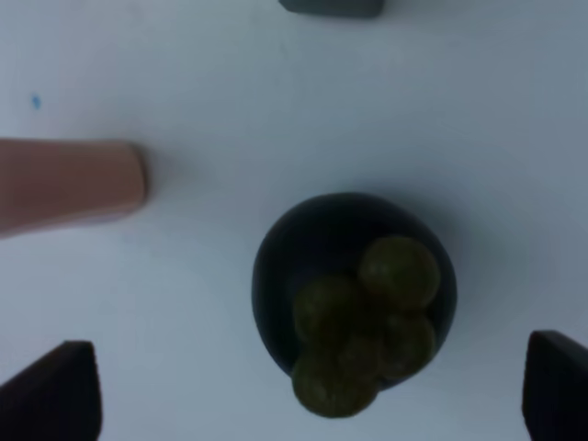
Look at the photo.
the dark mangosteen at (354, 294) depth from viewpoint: 15 cm
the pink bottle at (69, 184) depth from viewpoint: 17 cm
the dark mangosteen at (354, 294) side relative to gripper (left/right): right
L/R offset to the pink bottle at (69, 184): left: 7 cm
